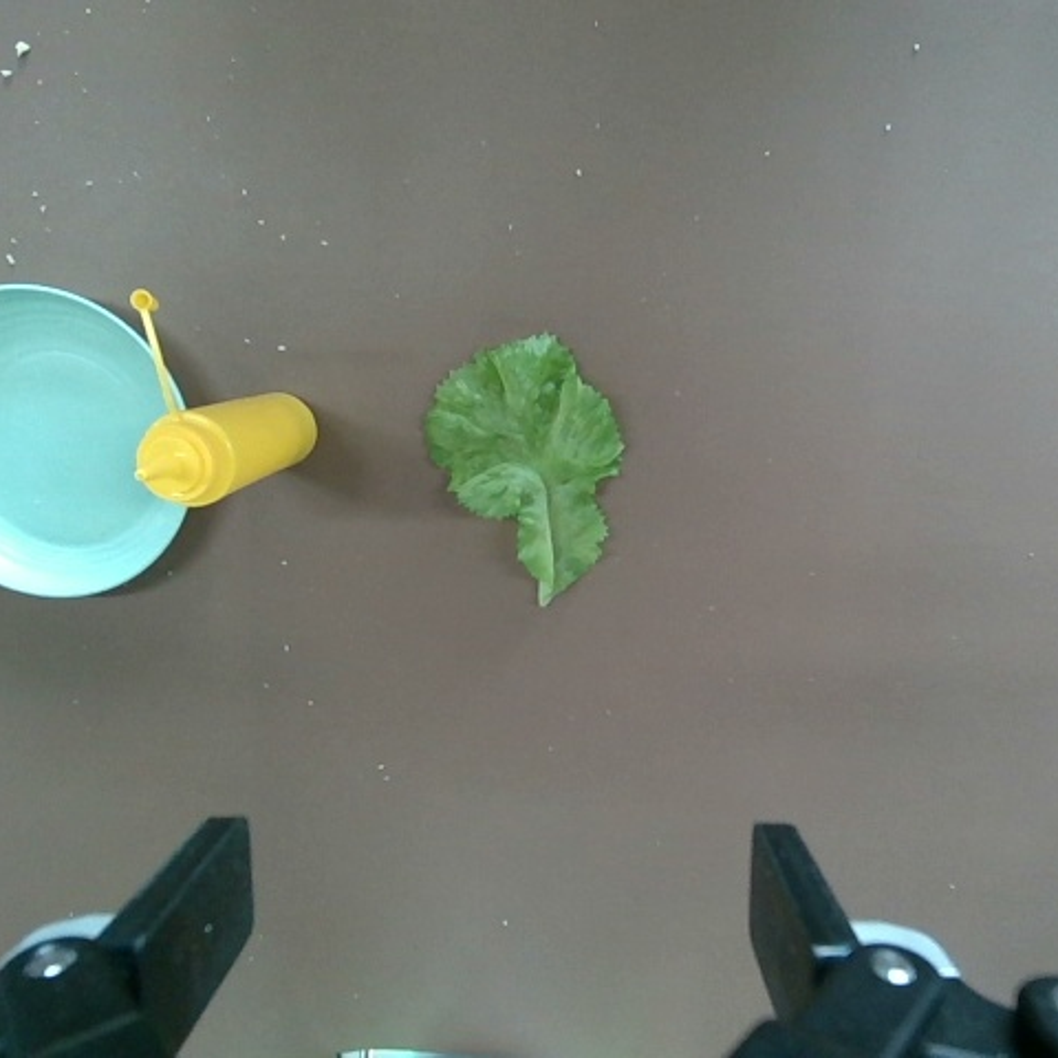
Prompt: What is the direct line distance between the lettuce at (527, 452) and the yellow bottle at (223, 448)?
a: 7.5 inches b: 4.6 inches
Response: a

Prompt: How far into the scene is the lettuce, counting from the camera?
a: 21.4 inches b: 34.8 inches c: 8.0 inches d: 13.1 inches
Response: a

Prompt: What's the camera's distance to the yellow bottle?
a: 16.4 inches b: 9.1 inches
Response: a

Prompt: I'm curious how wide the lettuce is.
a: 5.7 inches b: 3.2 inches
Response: a

